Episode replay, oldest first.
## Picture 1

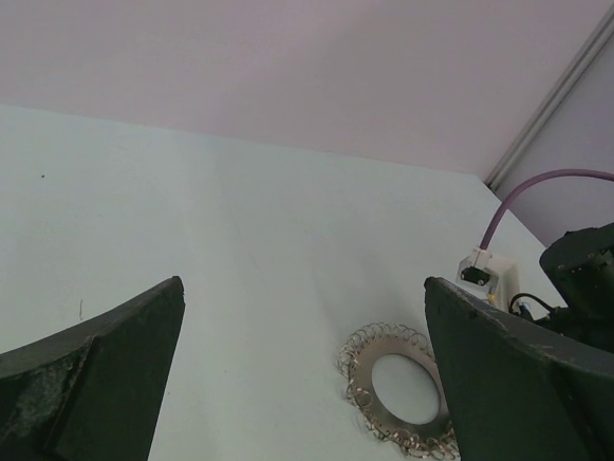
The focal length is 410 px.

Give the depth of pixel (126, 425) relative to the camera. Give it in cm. Looks like 10 cm.
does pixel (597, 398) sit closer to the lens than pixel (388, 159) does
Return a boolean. true
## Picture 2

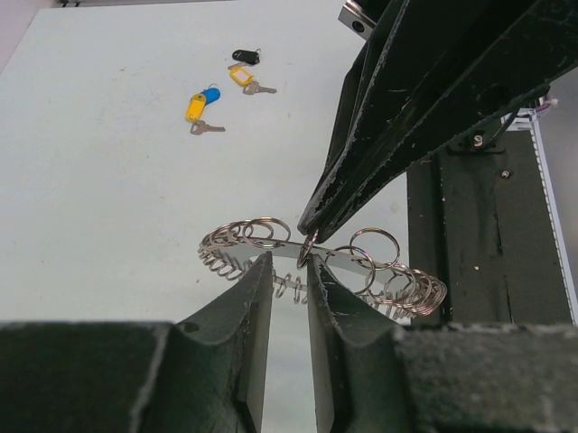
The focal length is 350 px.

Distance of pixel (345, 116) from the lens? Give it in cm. Depth: 13 cm.
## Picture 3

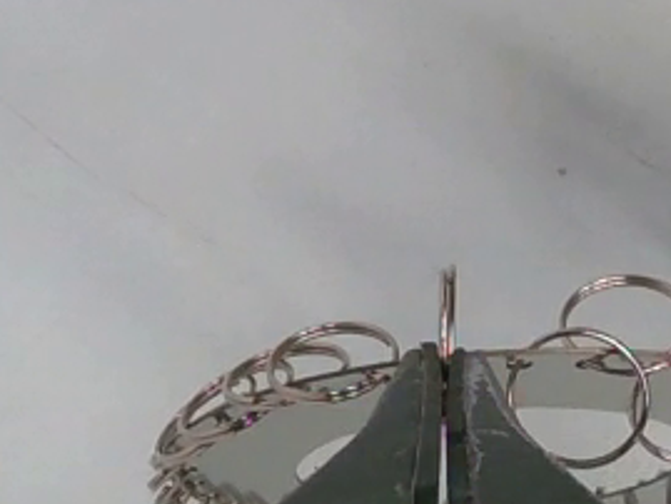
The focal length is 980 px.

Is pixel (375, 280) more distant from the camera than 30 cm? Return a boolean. true
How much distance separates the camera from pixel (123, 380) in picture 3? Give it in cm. Estimated at 43 cm.
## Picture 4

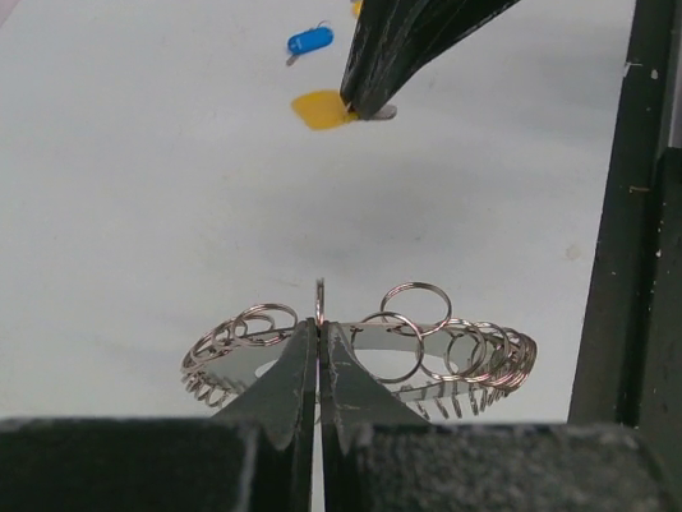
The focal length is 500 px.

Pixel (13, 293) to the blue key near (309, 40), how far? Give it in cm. Best guess: 38 cm.
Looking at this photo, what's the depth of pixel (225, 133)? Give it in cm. 49 cm or so.
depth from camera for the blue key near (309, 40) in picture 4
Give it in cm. Roughly 52 cm from the viewpoint.
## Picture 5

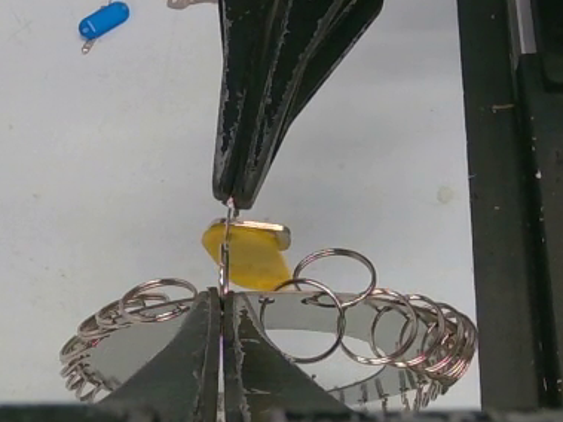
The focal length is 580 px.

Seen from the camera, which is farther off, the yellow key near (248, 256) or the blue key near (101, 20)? Farther: the blue key
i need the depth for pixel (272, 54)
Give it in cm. Looks like 15 cm.
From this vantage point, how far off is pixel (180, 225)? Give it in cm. About 42 cm from the camera.
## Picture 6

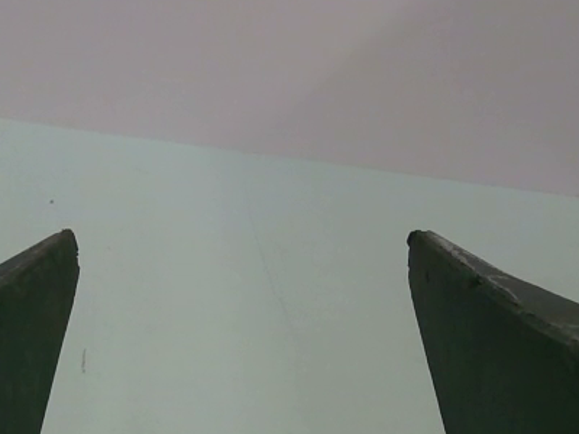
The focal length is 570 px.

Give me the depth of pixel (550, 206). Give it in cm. Roughly 96 cm.
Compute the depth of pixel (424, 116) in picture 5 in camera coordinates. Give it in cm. 43 cm.
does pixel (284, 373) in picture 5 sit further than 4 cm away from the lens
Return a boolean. true
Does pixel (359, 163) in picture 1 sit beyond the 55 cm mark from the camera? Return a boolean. true
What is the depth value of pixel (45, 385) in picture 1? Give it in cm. I'd say 7 cm.
